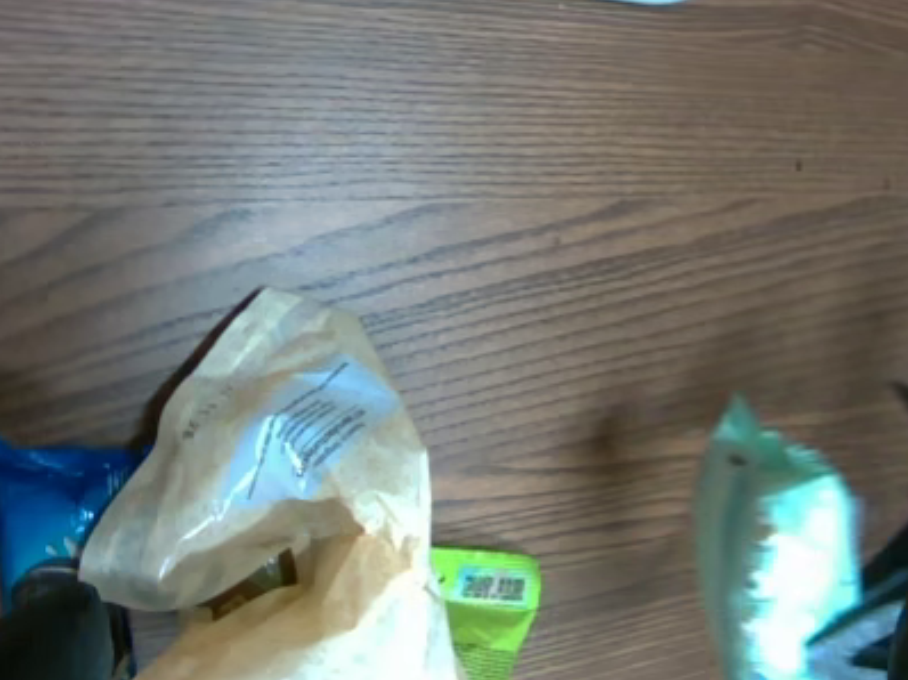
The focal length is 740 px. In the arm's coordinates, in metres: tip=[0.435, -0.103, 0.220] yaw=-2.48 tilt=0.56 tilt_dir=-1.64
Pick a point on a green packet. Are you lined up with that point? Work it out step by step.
Green packet: pixel (489, 578)
Going straight down, the gripper lands at: (297, 445)
Gap right in the picture: about 0.093 m
Gap up in the picture: about -0.074 m
Picture right, in the arm's axes = (cos(yaw), sin(yaw)) = (cos(-2.48), sin(-2.48)) = (-0.789, -0.614)
Picture up, in the arm's axes = (-sin(yaw), cos(yaw)) = (0.614, -0.789)
Move = gap right * picture right + gap up * picture up = 0.093 * (-0.789, -0.614) + (-0.074) * (0.614, -0.789) = (-0.119, 0.001) m
New position = tip + move = (0.435, -0.103) + (-0.119, 0.001) = (0.316, -0.102) m
Length of the move = sqrt((-0.119)^2 + 0.001^2) = 0.119 m
Lined up (within 0.02 m)? 0.119 >= 0.02, so no
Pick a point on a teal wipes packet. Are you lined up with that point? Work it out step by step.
Teal wipes packet: pixel (772, 500)
Going straight down, the gripper lands at: (297, 445)
Gap right in the picture: about 0.158 m
Gap up in the picture: about -0.022 m
Picture right, in the arm's axes = (cos(yaw), sin(yaw)) = (cos(-2.48), sin(-2.48)) = (-0.789, -0.614)
Picture up, in the arm's axes = (-sin(yaw), cos(yaw)) = (0.614, -0.789)
Move = gap right * picture right + gap up * picture up = 0.158 * (-0.789, -0.614) + (-0.022) * (0.614, -0.789) = (-0.138, -0.080) m
New position = tip + move = (0.435, -0.103) + (-0.138, -0.080) = (0.297, -0.183) m
Length of the move = sqrt((-0.138)^2 + (-0.080)^2) = 0.160 m
Lined up (within 0.02 m)? 0.160 >= 0.02, so no
